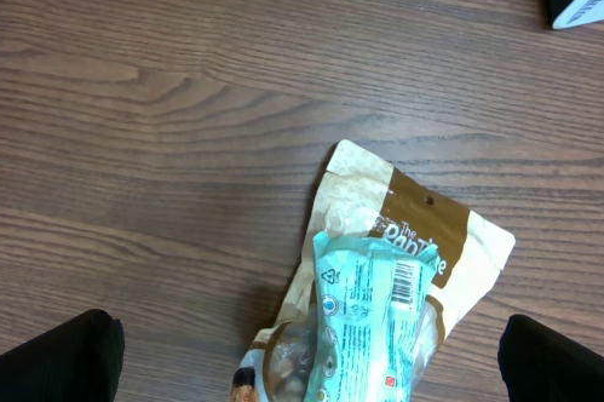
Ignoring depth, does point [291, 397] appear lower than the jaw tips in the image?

Yes.

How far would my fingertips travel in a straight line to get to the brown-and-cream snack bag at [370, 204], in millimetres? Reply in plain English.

Straight-line range from the fingertips to the brown-and-cream snack bag: 175 millimeters.

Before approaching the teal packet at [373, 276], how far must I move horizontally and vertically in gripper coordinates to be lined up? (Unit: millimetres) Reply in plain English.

In gripper coordinates, pointing the fingers straight at the teal packet at [373, 276] calls for a shift of 43 millimeters right and 80 millimeters down.

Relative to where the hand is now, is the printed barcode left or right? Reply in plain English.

In the photo, the printed barcode is found to the right of the gripper.

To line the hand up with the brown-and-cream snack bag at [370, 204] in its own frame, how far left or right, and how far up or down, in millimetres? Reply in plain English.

To center the brown-and-cream snack bag at [370, 204] on the tool axis, the gripper moves 45 millimeters right and 48 millimeters down.

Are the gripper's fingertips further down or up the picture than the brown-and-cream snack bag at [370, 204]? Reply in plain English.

The gripper's fingertips are further down in the picture.

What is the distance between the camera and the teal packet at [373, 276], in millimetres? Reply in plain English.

In this image, the depth of the teal packet at [373, 276] is roughly 244 millimeters.

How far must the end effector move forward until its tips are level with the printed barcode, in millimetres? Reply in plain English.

The along-axis distance from the fingertips to the printed barcode works out to 125 millimeters.

